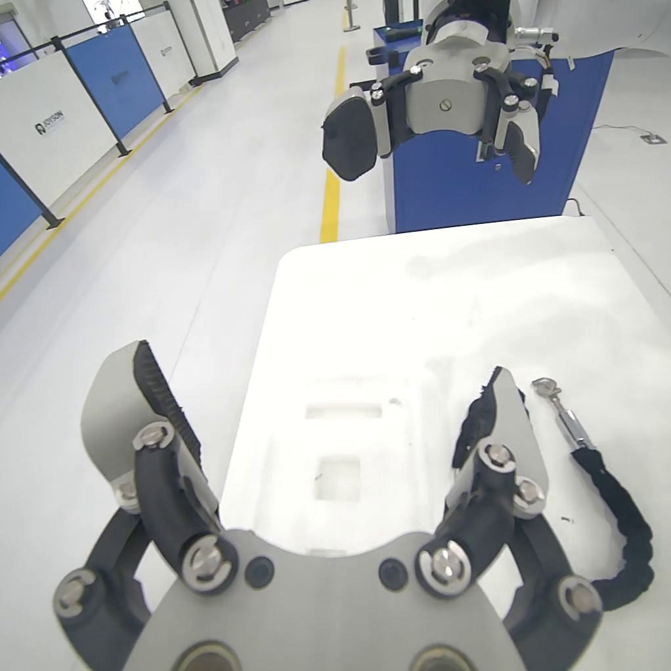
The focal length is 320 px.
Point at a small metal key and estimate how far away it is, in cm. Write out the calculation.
Position in the image: (546, 389)
Opposite edges: (539, 378), (586, 447)
Size in the image = √((586 - 539)² + (447 - 378)²) = 83 px
True size ≈ 9.5 cm
Depth = focal length × true size / size in the image = 320 × 9.5 / 83 = 36.6 cm
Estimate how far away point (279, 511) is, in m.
0.340
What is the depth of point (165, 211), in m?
2.290
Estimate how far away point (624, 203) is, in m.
1.449
